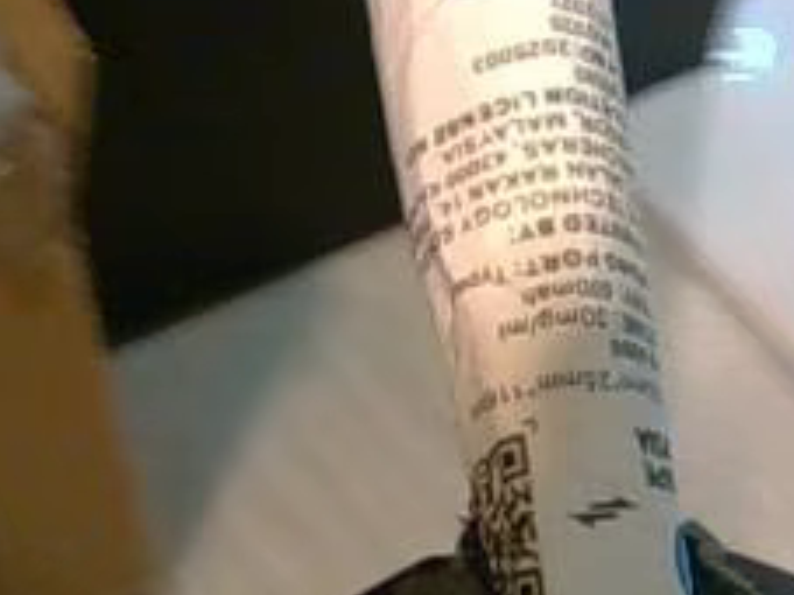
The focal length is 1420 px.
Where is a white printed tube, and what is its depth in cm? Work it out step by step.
Position in the image: (515, 239)
Edges: (439, 335), (651, 305)
Size in the image = sqrt((651 - 439)^2 + (335 - 305)^2) = 214 px
Actual size: about 1.5 cm
Distance = focal length * actual size / size in the image = 1420 * 1.5 / 214 = 10.0 cm
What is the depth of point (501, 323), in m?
0.093
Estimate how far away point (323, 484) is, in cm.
90.0
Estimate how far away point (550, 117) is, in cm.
9.7
